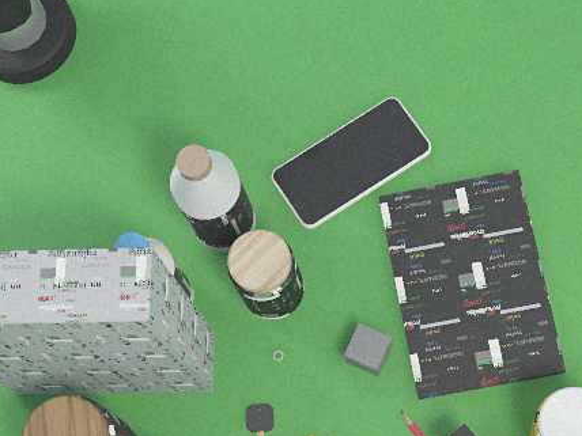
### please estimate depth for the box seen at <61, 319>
Roughly 0.99 metres from the viewpoint.

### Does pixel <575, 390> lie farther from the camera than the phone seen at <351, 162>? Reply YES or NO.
NO

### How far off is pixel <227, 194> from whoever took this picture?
About 1.18 metres from the camera.

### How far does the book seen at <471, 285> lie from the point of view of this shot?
It's 1.25 metres away.

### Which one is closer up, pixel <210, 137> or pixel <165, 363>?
Looks like pixel <165, 363>.

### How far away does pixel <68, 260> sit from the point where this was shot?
It's 1.01 metres away.

